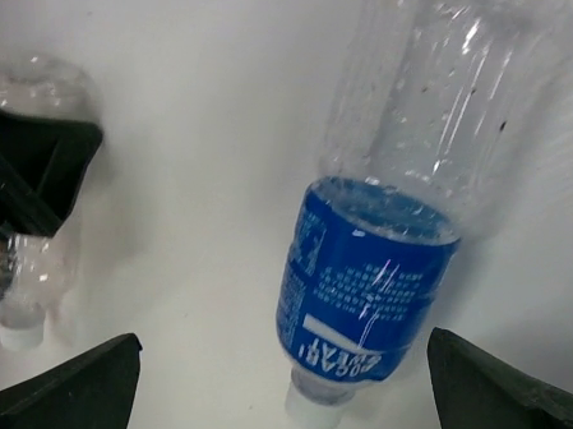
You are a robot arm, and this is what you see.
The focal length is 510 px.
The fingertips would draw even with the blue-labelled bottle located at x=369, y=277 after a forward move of 3.5 centimeters.
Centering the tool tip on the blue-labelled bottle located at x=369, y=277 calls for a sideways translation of 3.0 centimeters right.
